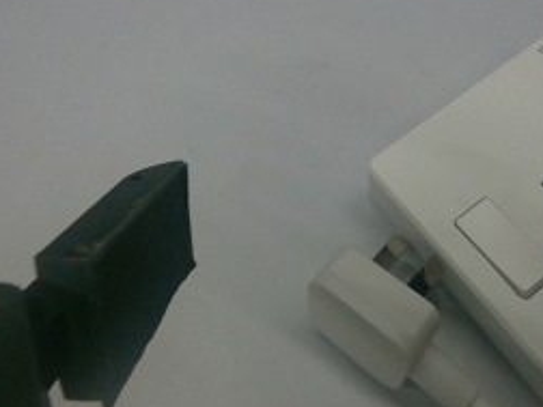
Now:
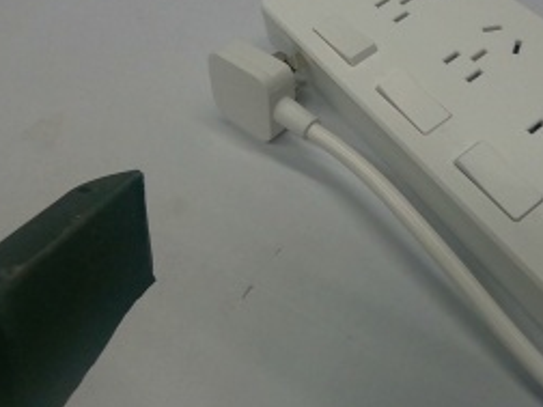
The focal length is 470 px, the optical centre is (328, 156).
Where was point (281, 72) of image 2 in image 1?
[425, 321]
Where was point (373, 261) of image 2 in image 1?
out of view
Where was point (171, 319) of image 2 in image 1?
out of view
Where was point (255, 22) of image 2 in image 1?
[348, 167]
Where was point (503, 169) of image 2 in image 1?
out of view
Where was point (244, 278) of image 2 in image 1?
out of view
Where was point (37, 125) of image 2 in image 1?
hidden
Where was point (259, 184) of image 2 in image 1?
out of view
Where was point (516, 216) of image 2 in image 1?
out of view
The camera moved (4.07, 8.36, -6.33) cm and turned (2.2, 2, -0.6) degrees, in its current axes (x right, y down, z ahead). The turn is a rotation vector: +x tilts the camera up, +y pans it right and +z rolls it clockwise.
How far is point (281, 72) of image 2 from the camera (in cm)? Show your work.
In image 1: (425, 321)
Lens distortion: small
With the camera's turn undone = (425, 321) rotated by (-2.2, -2, 0.6) degrees = (407, 341)
Shift in y = 341 - 72 = 269 px
Pixels from centre = 341 - 156 = 185 px
Depth = (focal length × move down - pixels from centre × move ahead) / shift = (470 × 8.36 - 185 × (-6.33)) / 269 = (3929.2 - (-1171.05)) / 269 = 5100.25 / 269 = 19.0 cm
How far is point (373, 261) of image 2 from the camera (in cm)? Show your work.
In image 1: out of view, so can't triangulate
Estimated depth ≈ 17.7 cm
